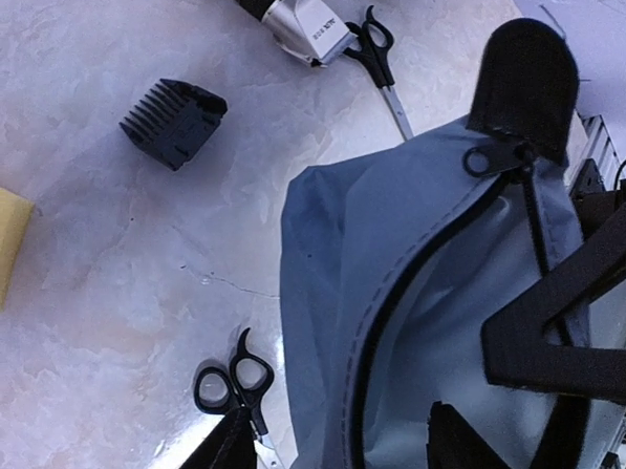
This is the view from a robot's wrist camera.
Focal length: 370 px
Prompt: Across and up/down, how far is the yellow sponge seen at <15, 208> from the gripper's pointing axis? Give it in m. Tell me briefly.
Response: It's 0.165 m to the left and 0.041 m up.

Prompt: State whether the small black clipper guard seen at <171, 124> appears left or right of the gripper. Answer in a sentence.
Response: Relative to the end effector, the small black clipper guard seen at <171, 124> falls on the left.

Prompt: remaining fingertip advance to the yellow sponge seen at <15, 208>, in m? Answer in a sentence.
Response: The axial distance from the jaws to the yellow sponge seen at <15, 208> is 0.070 m.

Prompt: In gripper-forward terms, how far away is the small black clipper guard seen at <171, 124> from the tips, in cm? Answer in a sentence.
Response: To be level with the small black clipper guard seen at <171, 124>, the gripper must still advance 14.5 cm.

